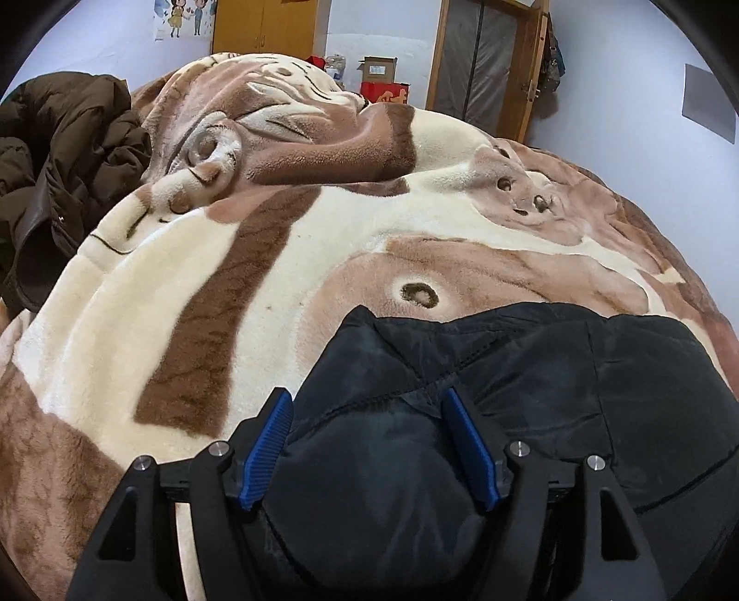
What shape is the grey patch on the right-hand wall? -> Roughly rectangular
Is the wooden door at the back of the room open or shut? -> The wooden door is standing open.
For this image, is the camera closer to the black padded jacket at x=508, y=393 or not, when compared with the plush blanket at x=184, y=287? -> Yep
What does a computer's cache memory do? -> It stores frequently used data so the processor can reach it quickly.
Find the distance between the point at x=433, y=229 and the camera. Use mm. Roughly is fine. Just the number. -> 304
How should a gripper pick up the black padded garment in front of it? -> Pinch a fold of fabric and lift gently
